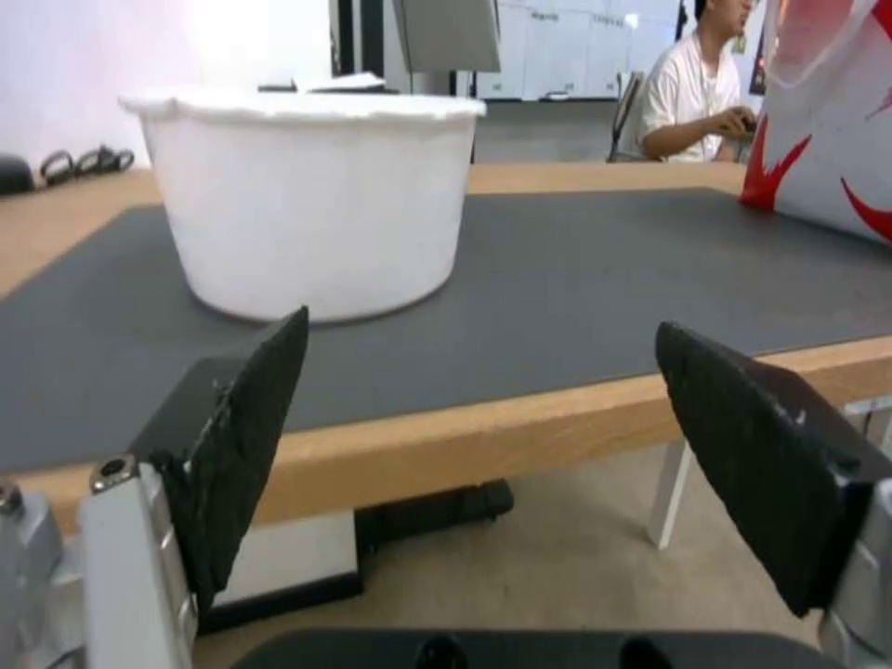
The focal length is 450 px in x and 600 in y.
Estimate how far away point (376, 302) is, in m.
0.266
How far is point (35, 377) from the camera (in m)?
0.209
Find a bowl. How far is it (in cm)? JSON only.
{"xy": [307, 195], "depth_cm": 22.3}
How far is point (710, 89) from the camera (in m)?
2.066
